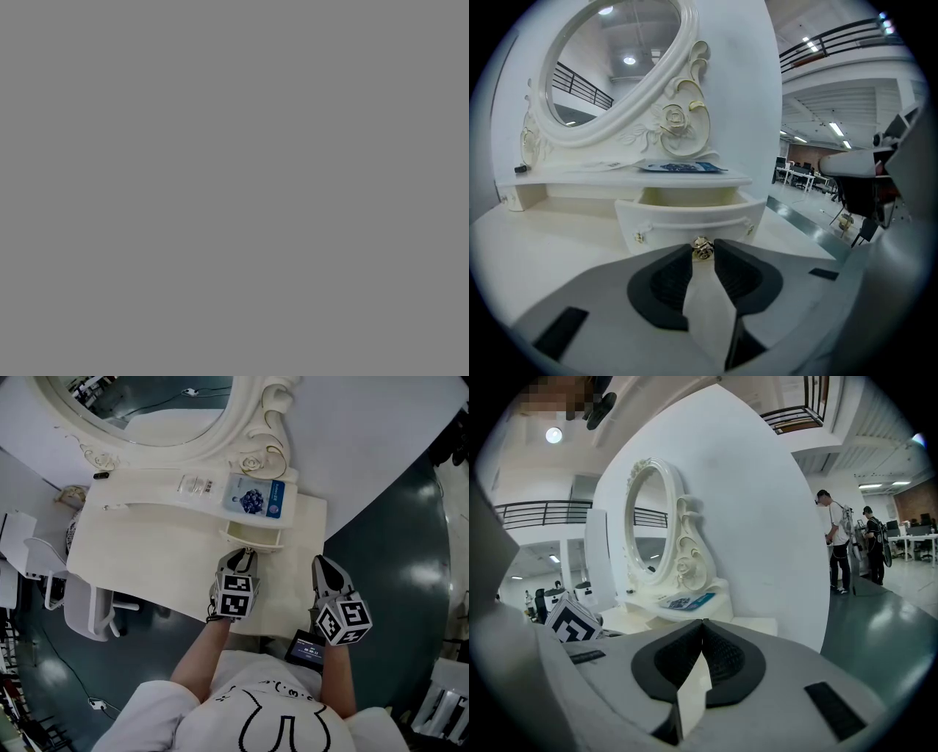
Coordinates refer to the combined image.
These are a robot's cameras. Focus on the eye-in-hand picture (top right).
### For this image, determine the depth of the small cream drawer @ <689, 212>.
Approximately 10.2 centimeters.

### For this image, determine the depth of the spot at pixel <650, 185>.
Approximately 12.7 centimeters.

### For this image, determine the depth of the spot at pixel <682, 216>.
Approximately 10.1 centimeters.

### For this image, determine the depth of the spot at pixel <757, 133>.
Approximately 33.8 centimeters.

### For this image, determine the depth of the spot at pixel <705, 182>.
Approximately 14.2 centimeters.

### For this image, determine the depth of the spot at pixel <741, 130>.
Approximately 31.8 centimeters.

